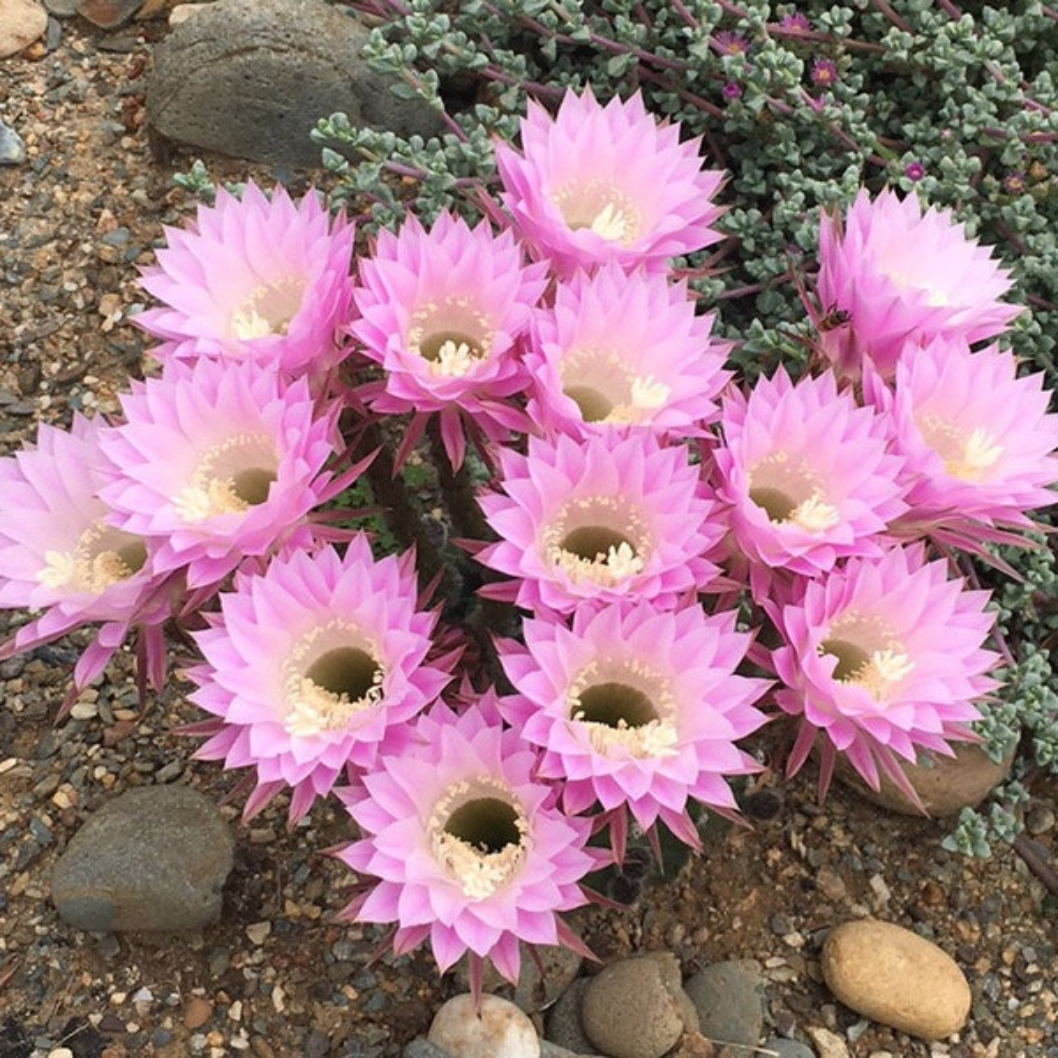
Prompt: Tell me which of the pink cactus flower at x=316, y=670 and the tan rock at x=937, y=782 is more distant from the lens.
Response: My answer is the tan rock.

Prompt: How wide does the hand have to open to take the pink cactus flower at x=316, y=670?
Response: I'd estimate 0.093 m.

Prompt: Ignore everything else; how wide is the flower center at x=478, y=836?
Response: roughly 0.042 m

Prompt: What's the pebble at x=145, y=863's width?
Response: My estimate is 0.083 m.

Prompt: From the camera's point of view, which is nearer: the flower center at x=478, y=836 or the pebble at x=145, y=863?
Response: The flower center, I think.

